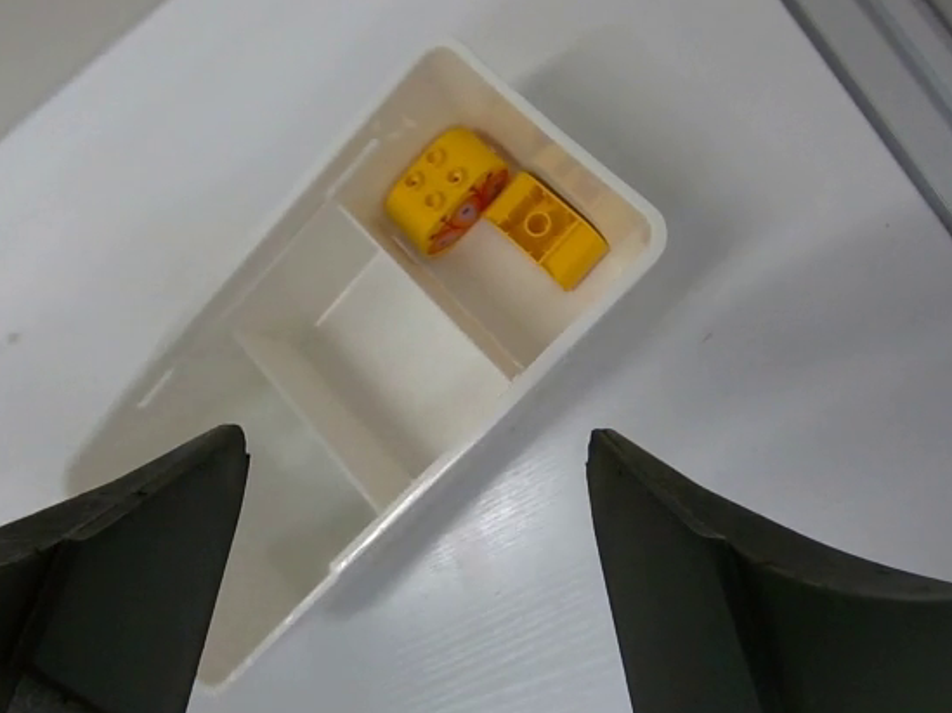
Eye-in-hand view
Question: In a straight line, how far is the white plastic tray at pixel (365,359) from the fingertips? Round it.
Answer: 10 inches

